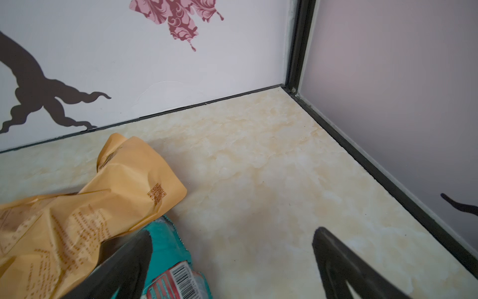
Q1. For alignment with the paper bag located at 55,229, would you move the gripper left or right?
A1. left

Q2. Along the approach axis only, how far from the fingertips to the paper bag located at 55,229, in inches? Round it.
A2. 2 inches

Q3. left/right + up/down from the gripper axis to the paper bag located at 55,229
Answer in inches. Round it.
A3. left by 7 inches; down by 3 inches

